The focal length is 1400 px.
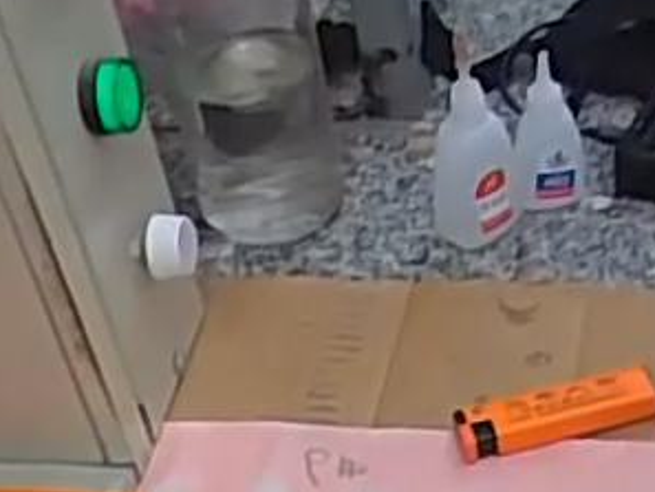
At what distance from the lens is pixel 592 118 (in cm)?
74.6

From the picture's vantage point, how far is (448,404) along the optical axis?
0.573 m

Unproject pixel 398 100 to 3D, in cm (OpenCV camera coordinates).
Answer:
(3.9, -7.9, 76.5)

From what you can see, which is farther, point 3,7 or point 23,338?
point 23,338

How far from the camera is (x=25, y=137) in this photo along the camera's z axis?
0.486 meters

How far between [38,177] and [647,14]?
395 millimetres

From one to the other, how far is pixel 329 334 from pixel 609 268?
131mm

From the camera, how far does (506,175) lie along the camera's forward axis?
2.140ft

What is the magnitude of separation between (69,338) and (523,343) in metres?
0.193

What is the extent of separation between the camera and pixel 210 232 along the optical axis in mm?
710

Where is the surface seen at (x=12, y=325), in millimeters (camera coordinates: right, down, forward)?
(-117, 30, 528)

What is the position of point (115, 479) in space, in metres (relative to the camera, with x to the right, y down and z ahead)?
(-0.085, 0.094, 0.565)

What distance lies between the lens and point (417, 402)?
1.889 ft

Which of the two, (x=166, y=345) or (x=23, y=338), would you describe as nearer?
(x=23, y=338)

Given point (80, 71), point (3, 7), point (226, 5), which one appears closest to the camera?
point (3, 7)

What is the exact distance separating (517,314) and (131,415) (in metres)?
0.171

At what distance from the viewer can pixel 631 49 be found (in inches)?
28.82

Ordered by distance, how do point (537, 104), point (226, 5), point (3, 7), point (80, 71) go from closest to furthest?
point (3, 7), point (80, 71), point (537, 104), point (226, 5)

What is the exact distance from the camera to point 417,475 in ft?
1.787

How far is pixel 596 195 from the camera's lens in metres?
0.683

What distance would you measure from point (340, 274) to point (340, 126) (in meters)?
0.133

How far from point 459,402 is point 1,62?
228 millimetres

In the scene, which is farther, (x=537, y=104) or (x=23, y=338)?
(x=537, y=104)
